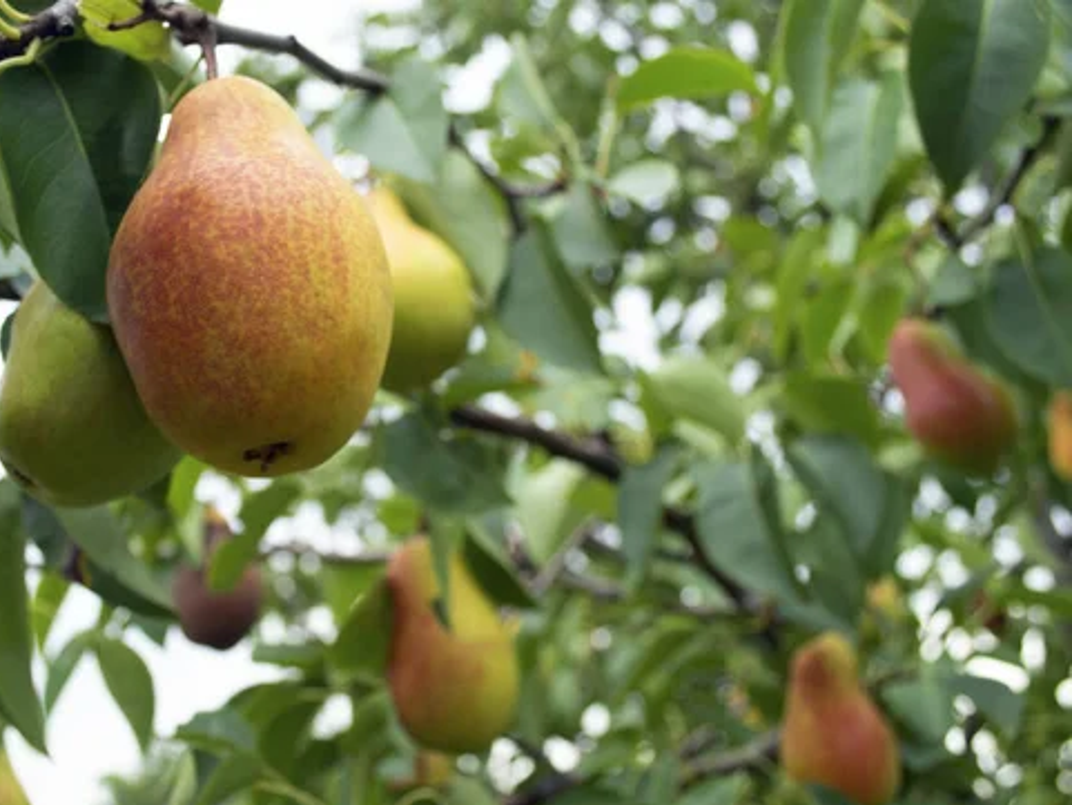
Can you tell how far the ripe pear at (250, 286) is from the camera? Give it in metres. about 0.52 m
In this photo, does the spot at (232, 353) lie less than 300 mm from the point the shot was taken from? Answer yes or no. no
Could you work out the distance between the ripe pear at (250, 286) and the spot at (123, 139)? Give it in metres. about 0.10 m
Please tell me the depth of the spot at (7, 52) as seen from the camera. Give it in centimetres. about 59 cm
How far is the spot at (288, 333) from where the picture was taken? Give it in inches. about 20 in
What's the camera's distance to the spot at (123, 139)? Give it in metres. about 0.60 m
